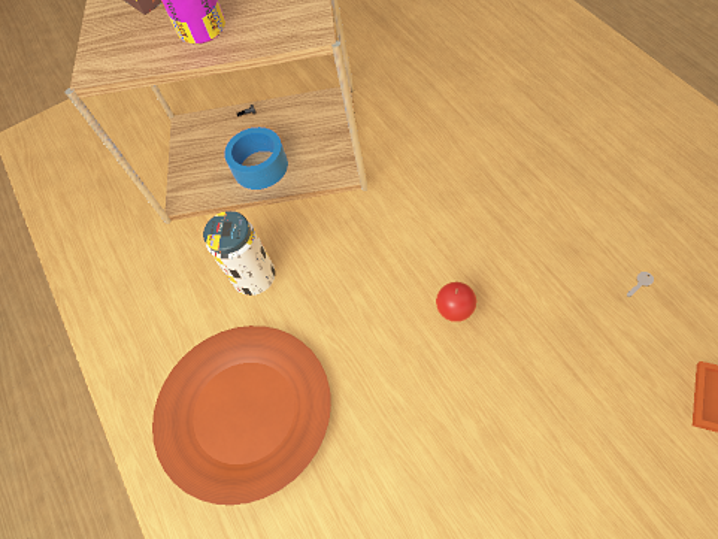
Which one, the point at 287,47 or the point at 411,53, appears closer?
the point at 287,47

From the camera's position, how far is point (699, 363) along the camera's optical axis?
2.479 feet

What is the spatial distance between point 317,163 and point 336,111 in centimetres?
12.8

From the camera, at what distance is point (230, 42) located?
2.534ft

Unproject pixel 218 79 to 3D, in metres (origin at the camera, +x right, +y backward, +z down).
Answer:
(-0.289, -1.191, -0.390)

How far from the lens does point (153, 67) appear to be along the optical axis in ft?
2.517

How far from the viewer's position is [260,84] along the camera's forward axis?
3.830 feet

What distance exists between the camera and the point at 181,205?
40.04 inches

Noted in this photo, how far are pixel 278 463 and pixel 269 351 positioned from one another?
6.69 inches

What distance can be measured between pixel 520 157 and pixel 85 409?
1460mm

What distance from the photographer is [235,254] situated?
0.813 meters

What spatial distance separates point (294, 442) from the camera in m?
0.778

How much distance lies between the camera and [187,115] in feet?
3.705

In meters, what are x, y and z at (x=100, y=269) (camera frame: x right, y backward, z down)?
(-0.447, -0.987, 0.001)

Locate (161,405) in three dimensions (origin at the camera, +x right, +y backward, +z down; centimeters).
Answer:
(-29.1, -82.7, 20.1)

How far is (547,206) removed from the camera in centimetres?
92.9

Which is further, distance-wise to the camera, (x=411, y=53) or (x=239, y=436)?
(x=411, y=53)

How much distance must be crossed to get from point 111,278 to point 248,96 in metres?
0.453

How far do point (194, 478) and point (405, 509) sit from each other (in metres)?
0.294

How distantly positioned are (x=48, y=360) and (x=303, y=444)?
4.530ft
